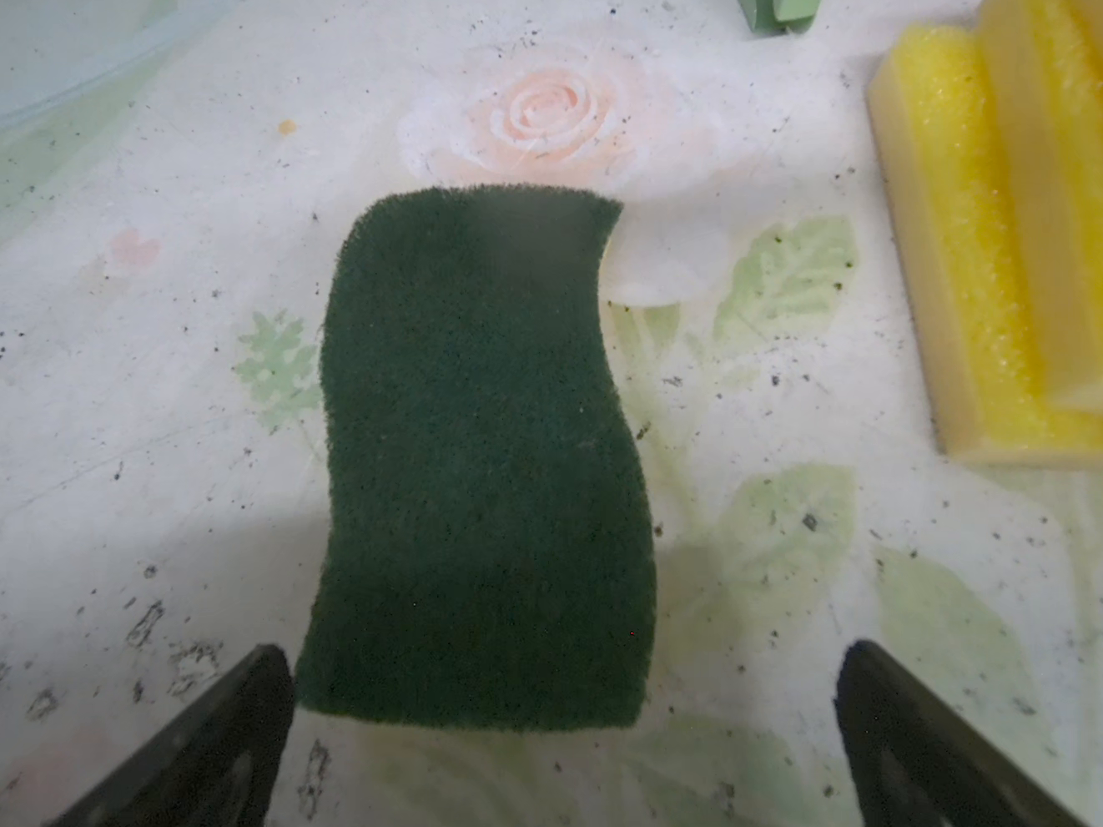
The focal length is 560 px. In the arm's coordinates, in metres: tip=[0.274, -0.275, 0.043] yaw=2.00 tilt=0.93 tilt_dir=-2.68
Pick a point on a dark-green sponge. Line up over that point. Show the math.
Dark-green sponge: pixel (484, 604)
Going straight down, the gripper lands at: (564, 683)
Error right in the image ≈ -0.015 m
Error up in the image ≈ 0.012 m
Image right, in the arm's axes = (cos(yaw), sin(yaw)) = (cos(2.00), sin(2.00)) = (-0.416, 0.909)
Image up, in the arm's axes = (-sin(yaw), cos(yaw)) = (-0.909, -0.416)
Move = error right * image right + error up * image up = -0.015 * (-0.416, 0.909) + 0.012 * (-0.909, -0.416) = (-0.005, -0.019) m
Goal = tip + move = (0.274, -0.275) + (-0.005, -0.019) = (0.269, -0.294) m
Length of the move = sqrt((-0.005)^2 + (-0.019)^2) = 0.01965 m
Lined up before moving (within 0.02 m)? 0.01965 < 0.02, so yes
